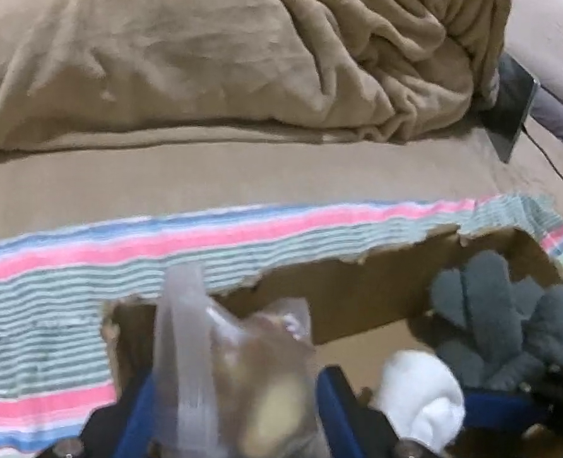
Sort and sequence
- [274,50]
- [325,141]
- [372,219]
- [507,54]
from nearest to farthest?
[372,219]
[274,50]
[325,141]
[507,54]

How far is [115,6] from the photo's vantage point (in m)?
0.278

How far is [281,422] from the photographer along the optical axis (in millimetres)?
108

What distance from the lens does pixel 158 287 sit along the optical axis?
201mm

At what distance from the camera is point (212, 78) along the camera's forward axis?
338 mm

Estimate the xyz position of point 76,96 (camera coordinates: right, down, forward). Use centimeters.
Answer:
(-17.3, -12.1, 28.9)

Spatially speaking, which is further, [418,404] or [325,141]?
[325,141]

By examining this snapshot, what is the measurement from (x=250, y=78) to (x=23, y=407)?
0.325 m

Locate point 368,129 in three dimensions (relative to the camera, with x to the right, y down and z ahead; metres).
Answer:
(0.110, -0.127, 0.469)

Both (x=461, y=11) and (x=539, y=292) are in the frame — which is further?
(x=461, y=11)

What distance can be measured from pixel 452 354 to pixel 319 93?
0.288 meters

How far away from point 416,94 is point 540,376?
0.395 meters

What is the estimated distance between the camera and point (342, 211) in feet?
0.923

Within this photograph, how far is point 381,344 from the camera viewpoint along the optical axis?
21.1 cm

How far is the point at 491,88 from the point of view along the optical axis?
0.629 meters

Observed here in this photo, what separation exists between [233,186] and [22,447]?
258mm

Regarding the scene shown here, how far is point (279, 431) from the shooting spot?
0.107 m

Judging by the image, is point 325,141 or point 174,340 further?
point 325,141

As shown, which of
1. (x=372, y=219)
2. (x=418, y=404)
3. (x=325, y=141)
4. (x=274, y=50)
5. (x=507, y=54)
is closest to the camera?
(x=418, y=404)

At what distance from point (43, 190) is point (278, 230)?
7.68 inches

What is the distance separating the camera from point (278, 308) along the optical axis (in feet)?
0.499

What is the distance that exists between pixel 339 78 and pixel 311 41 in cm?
4.9

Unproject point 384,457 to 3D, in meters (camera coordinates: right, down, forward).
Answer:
(0.024, 0.049, 0.072)
